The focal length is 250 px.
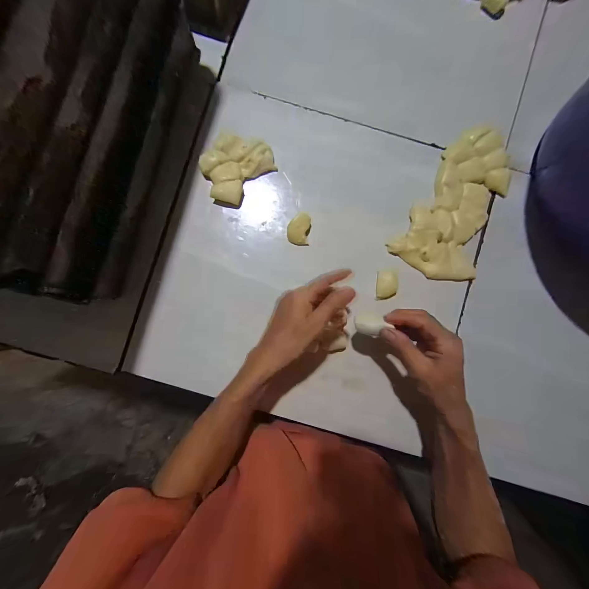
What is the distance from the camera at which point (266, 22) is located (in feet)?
1.969

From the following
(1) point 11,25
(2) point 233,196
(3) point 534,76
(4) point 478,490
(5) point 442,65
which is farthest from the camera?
(5) point 442,65

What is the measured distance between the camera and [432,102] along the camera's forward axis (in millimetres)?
582

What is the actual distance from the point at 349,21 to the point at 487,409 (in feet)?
3.071

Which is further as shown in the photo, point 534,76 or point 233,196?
point 534,76

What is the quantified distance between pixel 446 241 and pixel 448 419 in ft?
0.851

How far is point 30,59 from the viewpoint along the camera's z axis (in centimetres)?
20.9

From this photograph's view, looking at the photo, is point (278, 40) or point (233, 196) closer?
point (233, 196)

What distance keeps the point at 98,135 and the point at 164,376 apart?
37.2 cm

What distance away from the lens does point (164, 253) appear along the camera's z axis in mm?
408

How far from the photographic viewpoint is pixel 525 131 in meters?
0.466

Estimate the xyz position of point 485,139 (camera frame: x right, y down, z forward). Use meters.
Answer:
(0.310, -0.252, 0.403)

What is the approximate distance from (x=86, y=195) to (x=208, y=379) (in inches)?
14.88

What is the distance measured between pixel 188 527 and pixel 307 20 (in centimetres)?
98.2

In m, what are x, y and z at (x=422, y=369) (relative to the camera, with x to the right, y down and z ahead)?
(0.148, 0.086, 0.285)

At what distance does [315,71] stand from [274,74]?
0.357 ft

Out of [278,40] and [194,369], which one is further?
[278,40]

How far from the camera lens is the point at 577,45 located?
1.287 feet

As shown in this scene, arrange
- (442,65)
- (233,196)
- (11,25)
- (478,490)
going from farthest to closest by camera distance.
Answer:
(442,65) → (233,196) → (478,490) → (11,25)

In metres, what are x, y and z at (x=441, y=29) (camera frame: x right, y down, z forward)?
(0.317, -0.574, 0.536)

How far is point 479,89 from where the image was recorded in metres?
0.514

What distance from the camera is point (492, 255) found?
47.4 centimetres

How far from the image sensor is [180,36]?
373 mm
